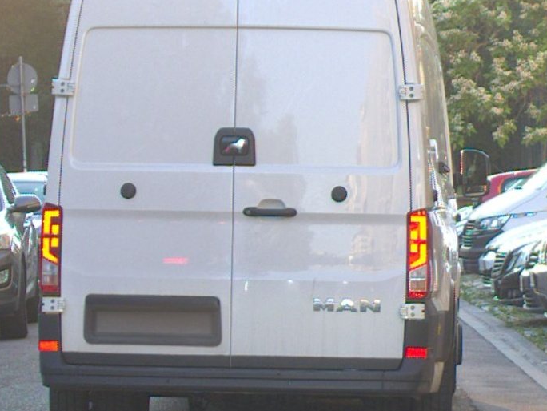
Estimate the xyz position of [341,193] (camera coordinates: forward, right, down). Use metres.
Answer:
(12.93, 0.32, -0.06)

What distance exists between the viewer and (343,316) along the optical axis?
1295 cm

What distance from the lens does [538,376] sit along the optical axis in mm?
20652

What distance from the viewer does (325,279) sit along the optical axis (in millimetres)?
12962

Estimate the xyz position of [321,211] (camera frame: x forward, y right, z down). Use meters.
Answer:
(12.94, 0.23, 0.03)

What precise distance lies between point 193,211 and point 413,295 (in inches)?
43.8

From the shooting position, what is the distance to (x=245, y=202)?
13.0 m

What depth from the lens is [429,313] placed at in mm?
12934

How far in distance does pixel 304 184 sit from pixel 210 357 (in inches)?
36.5

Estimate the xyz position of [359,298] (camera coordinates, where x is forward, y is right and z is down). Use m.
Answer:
(12.97, 0.41, 0.43)

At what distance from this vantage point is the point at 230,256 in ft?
42.6

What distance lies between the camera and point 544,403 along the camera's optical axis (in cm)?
1821

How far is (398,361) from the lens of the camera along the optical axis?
12939 mm

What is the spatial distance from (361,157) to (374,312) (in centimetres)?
73

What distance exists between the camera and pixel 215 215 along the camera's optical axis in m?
13.0
